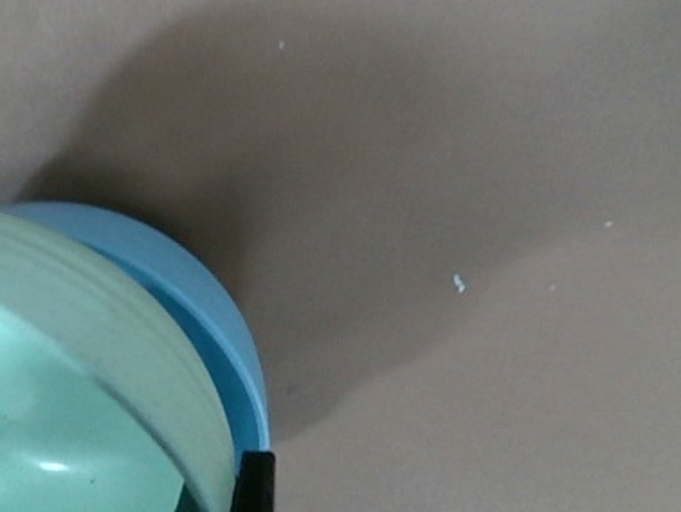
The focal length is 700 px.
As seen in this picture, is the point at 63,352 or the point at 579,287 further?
the point at 579,287

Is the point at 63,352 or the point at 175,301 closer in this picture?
the point at 63,352

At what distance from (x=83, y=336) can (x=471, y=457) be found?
194mm

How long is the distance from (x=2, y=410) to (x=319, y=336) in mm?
108

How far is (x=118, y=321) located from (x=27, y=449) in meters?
0.096

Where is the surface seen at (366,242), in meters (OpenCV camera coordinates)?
(0.008, -0.005, 0.232)

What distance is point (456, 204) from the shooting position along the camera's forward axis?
0.732 feet

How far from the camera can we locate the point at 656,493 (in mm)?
271

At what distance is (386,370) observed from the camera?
0.837ft

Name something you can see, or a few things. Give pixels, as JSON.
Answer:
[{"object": "blue bowl", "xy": [175, 296]}]

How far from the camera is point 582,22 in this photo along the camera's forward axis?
195 mm

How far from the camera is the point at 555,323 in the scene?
0.790 feet

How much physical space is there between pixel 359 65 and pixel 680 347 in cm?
14.2

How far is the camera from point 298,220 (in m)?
0.230

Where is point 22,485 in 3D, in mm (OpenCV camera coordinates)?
(-89, 64, 189)

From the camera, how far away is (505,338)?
245 millimetres

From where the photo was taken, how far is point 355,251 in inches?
9.19

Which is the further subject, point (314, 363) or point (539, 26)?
point (314, 363)
